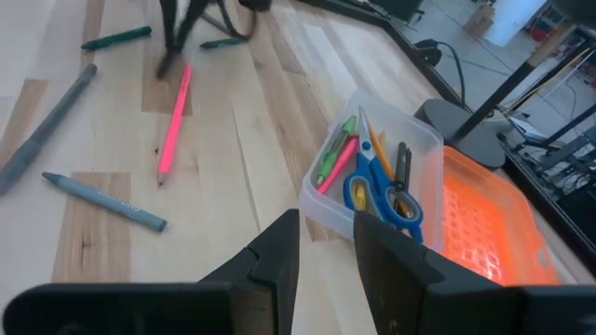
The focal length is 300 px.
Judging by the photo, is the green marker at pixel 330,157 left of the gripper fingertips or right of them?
right
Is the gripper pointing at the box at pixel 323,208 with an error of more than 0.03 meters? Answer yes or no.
yes
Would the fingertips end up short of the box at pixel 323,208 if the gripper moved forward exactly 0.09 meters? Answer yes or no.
yes
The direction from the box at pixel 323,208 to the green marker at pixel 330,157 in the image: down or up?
up
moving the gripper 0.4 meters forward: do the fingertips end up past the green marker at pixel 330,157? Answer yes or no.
yes
